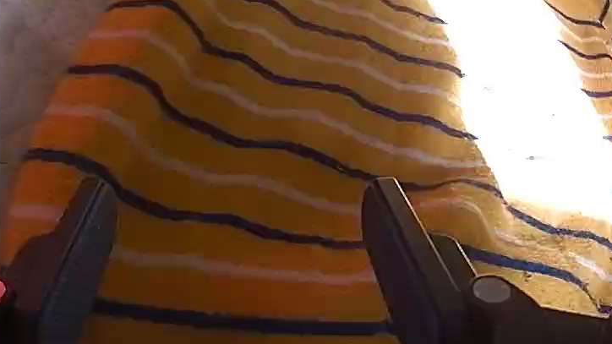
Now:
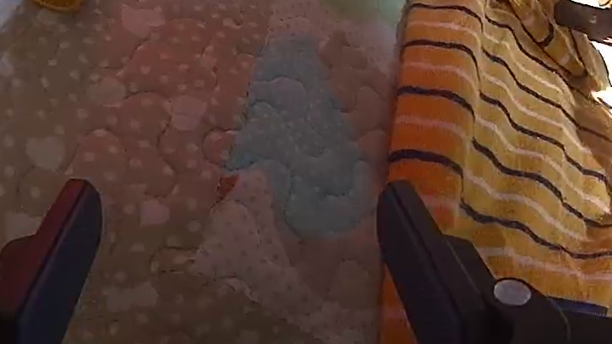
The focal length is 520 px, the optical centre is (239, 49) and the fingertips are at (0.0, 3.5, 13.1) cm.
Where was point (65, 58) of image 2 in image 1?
out of view
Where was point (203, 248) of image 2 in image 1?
out of view
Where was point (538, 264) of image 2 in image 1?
[239, 271]
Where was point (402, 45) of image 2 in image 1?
[108, 10]
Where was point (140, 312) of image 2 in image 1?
out of view
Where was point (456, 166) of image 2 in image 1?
[87, 163]
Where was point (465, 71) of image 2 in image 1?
[155, 32]
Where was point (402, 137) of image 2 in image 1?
[40, 132]
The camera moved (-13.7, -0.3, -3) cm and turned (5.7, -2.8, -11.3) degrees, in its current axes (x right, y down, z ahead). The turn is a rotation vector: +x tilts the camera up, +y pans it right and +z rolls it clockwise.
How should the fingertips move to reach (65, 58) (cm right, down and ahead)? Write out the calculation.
Same point in image 1: out of view, so can't triangulate
Estimated depth ≈ 17.7 cm
Right of the camera ≈ -6.2 cm
Down from the camera ≈ 0.3 cm
From the fingertips = (right, down, depth) − fingertips = (-6.2, 0.3, 17.7) − (0.0, 3.5, 13.1) = (-6.2, -3.2, 4.6) cm
Between the fingers? no
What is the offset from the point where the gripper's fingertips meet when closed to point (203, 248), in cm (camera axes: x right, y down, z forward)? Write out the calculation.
Same point in image 1: out of view, so can't triangulate
Estimated depth ≈ 15.4 cm
Right of the camera ≈ -1.1 cm
Down from the camera ≈ 6.2 cm
From the fingertips = (right, down, depth) − fingertips = (-1.1, 6.2, 15.4) − (0.0, 3.5, 13.1) = (-1.1, 2.7, 2.3) cm
Between the fingers? no
